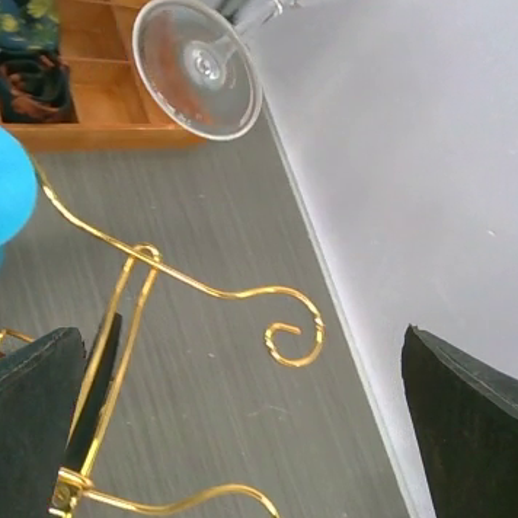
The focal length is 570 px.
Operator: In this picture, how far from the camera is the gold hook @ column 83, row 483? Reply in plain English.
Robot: The depth is 0.254 m.
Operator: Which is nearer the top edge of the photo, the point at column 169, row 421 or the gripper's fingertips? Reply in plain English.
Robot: The gripper's fingertips are nearer the top of the photo than the point at column 169, row 421.
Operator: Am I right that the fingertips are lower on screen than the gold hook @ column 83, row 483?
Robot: No.
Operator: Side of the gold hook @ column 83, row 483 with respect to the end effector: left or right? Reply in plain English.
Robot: My answer: left.
